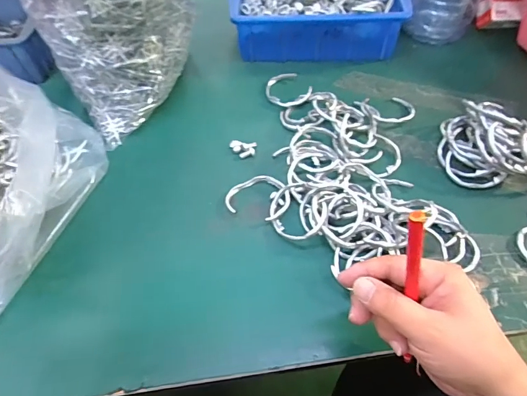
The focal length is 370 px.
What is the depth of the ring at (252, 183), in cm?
40.6
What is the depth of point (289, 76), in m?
0.492
